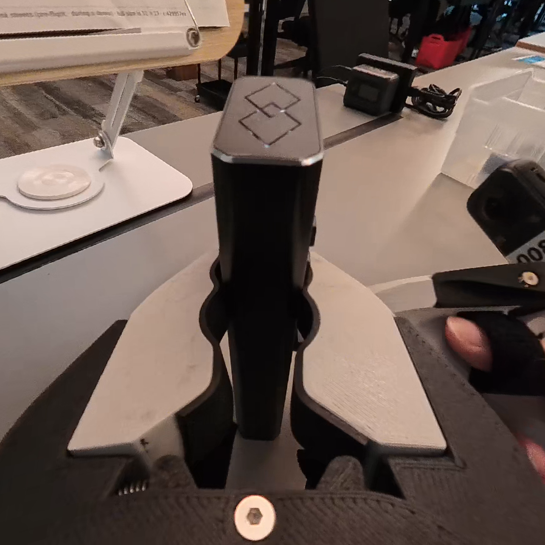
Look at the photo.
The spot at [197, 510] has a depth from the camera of 5.0 centimeters.
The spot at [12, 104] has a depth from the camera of 215.1 centimeters.
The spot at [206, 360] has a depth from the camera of 8.0 centimeters.
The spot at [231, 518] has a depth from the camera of 4.9 centimeters.
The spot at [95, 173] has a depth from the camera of 35.0 centimeters.
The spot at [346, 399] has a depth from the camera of 7.1 centimeters.
